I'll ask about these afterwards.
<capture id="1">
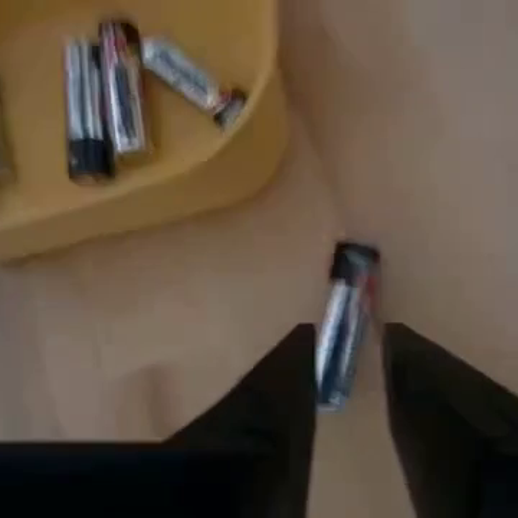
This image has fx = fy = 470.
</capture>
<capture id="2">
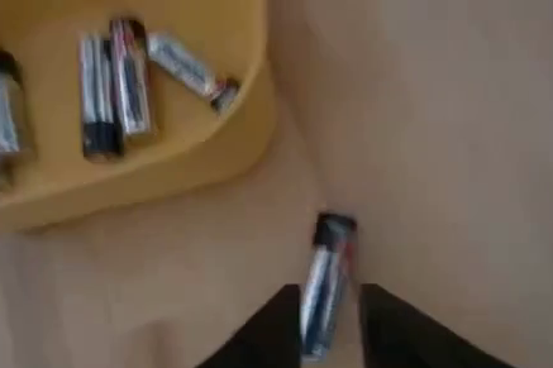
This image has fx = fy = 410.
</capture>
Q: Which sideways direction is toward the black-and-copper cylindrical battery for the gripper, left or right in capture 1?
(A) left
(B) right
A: (A)
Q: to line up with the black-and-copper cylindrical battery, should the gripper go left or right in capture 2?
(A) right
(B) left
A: (B)
